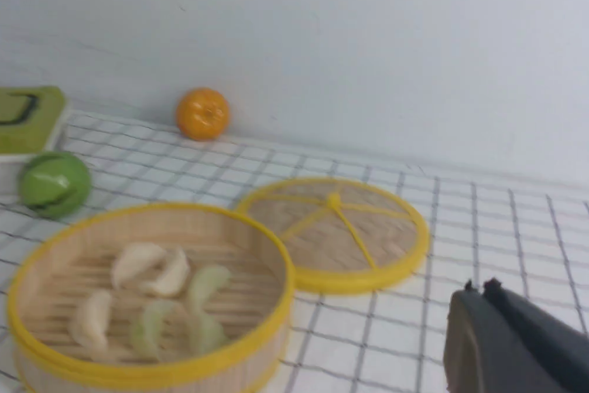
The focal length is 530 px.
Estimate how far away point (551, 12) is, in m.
0.612
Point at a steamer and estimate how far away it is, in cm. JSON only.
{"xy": [146, 380], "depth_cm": 34.3}
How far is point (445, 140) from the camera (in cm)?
72.8
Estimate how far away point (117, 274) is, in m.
0.467
